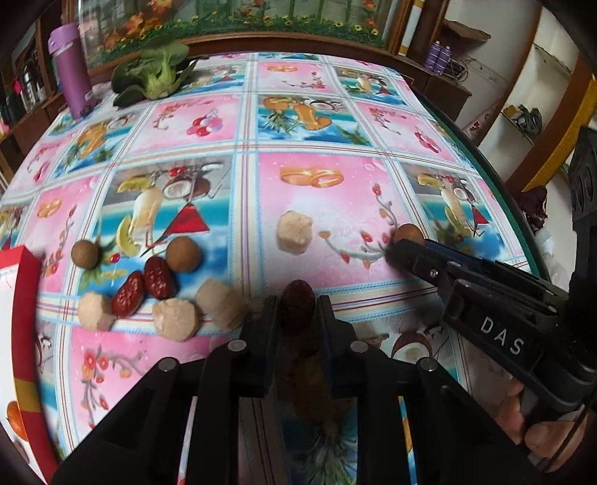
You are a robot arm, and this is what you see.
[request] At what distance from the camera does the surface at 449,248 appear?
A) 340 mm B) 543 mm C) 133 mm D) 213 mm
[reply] C
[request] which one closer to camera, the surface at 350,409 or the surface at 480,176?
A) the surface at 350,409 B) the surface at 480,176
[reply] A
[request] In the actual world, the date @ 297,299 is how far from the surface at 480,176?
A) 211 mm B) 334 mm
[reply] B
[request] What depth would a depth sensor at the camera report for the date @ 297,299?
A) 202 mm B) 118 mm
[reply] B
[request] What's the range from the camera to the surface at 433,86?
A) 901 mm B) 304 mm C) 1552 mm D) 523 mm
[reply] A
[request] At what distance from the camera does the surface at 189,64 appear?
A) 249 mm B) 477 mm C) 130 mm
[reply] A
